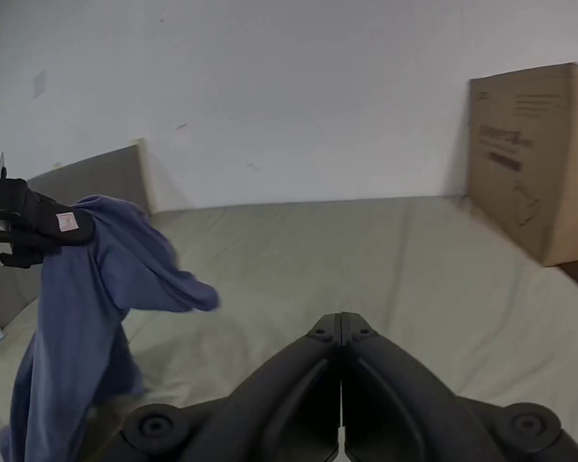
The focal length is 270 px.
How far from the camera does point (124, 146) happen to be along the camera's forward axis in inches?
48.72

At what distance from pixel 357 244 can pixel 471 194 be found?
609 millimetres

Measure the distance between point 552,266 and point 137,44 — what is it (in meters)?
1.851

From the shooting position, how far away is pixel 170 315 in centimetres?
55.1

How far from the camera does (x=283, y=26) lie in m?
0.865

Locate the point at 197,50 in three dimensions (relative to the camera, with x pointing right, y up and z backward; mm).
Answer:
(-439, 768, -973)

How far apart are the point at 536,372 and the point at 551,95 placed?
59.9cm

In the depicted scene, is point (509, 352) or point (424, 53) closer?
point (509, 352)

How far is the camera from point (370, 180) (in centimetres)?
105.4

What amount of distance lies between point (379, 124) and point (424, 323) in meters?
0.803

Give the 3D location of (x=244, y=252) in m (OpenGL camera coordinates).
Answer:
(-0.129, -0.063, -0.776)

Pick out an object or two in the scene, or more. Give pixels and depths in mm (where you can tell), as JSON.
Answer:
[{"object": "large cardboard box", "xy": [566, 163], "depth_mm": 346}, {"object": "shirt", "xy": [82, 310]}]

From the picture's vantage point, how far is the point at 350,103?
37.18 inches

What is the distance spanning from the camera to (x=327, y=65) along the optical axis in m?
0.900

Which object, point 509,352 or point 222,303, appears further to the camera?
point 222,303

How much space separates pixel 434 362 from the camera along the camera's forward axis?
13.45 inches

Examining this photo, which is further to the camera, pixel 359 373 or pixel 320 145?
pixel 320 145

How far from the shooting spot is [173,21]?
0.929 m
